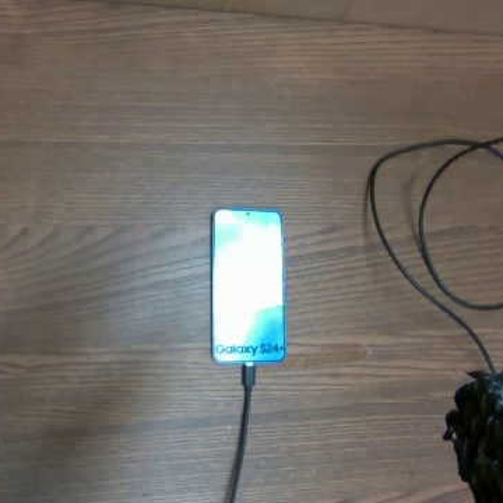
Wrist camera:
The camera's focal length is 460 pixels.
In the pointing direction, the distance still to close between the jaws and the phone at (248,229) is thirty-seven centimetres.
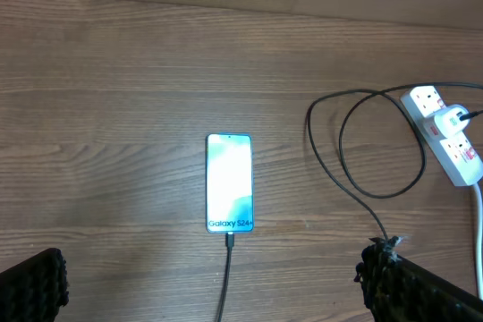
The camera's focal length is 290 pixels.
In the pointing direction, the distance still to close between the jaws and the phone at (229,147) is thirty-seven centimetres.
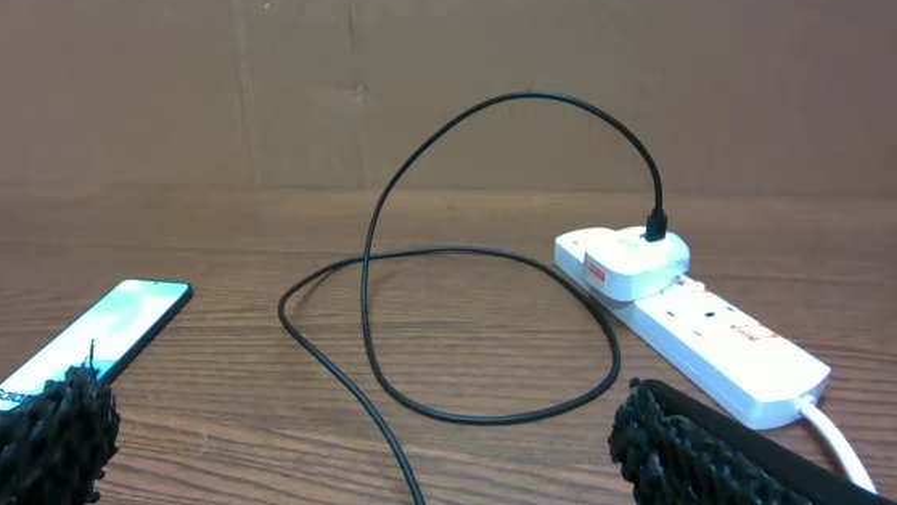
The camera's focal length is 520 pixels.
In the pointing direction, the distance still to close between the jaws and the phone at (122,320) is twenty-eight centimetres.
